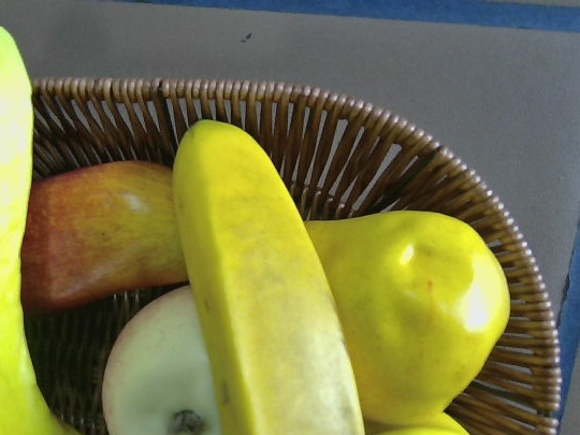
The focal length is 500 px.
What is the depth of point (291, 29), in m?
0.226
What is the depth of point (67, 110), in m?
0.206
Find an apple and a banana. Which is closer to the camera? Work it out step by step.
Apple: at (161, 414), depth ≈ 16.9 cm
Banana: at (283, 373), depth ≈ 13.8 cm
Compare the depths: 13.8 < 16.9
Answer: banana
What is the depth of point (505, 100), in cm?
21.3
